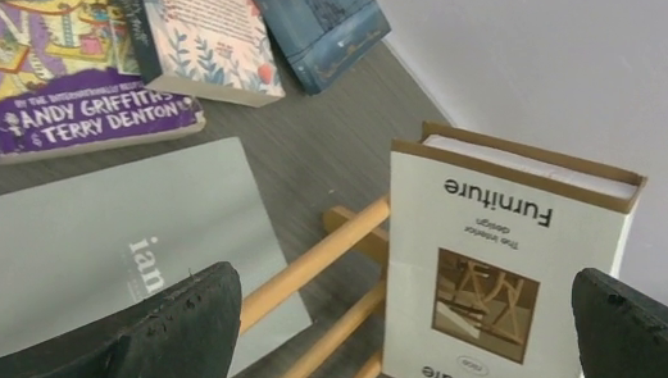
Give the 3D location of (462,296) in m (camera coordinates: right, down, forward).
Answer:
(0.092, 0.077, 0.383)

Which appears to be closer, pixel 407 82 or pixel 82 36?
pixel 82 36

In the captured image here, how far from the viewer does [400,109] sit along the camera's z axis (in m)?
0.64

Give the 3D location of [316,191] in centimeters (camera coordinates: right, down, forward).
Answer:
(-1.4, 0.3, 52.4)

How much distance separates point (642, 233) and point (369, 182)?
449 mm

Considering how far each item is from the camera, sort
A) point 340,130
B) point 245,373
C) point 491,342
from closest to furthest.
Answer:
point 491,342
point 245,373
point 340,130

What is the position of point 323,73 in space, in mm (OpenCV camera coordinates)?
(-7, -107, 527)

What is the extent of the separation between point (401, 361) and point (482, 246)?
143mm

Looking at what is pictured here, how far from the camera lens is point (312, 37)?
526 millimetres

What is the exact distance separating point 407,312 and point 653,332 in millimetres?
336

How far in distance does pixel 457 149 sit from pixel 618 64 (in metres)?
0.35

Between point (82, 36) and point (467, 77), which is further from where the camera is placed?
point (467, 77)

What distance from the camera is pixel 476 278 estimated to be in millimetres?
369

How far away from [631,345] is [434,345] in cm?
33.1

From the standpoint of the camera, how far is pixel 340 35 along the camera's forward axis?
1.828 ft

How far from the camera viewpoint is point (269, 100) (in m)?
0.48

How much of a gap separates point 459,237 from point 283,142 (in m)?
0.21

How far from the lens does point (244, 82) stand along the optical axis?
1.465ft

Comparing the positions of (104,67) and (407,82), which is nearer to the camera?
(104,67)

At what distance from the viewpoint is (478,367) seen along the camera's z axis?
40.0 cm

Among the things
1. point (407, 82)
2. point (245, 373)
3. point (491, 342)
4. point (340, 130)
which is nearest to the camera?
point (491, 342)

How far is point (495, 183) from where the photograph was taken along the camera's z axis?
328 millimetres

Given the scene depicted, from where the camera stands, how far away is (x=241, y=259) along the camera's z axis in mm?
409
